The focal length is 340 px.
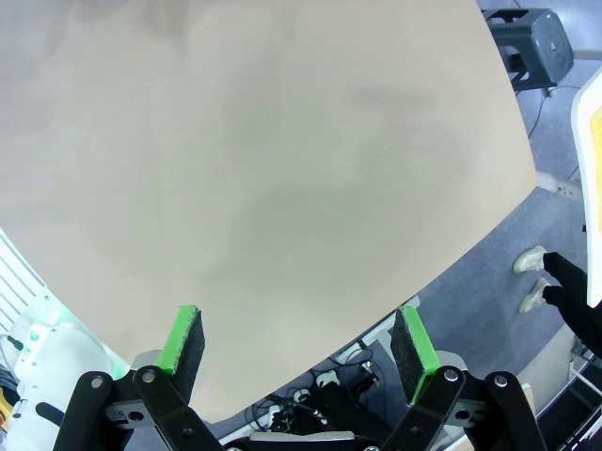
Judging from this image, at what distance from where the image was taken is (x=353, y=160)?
0.342 m

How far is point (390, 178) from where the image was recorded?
360mm

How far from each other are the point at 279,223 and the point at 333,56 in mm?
176

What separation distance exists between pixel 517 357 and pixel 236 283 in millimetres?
2602

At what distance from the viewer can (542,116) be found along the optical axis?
1.464 meters

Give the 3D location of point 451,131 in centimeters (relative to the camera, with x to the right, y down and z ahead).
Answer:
(17.2, -11.8, 36.0)

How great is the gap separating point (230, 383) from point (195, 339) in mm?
323

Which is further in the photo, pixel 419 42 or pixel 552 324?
pixel 552 324

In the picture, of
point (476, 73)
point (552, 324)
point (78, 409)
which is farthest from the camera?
point (552, 324)

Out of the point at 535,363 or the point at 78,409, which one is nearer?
the point at 78,409

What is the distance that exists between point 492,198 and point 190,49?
403 millimetres

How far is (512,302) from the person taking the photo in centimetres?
184.2

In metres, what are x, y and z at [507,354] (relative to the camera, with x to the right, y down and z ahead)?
(1.470, 0.882, 2.035)

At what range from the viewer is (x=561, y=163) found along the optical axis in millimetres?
1608

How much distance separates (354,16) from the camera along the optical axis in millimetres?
291

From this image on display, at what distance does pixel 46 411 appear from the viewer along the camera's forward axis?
0.293 metres

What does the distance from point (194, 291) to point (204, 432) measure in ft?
0.951

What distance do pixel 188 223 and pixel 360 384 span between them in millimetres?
1604

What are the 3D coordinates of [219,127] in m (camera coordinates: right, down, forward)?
(-0.077, -0.097, 0.298)

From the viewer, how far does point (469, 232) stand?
416mm

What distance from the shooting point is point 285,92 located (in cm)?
30.2

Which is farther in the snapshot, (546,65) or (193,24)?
(546,65)

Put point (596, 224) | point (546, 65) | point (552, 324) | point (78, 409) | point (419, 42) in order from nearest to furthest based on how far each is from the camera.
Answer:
point (78, 409) < point (419, 42) < point (596, 224) < point (546, 65) < point (552, 324)
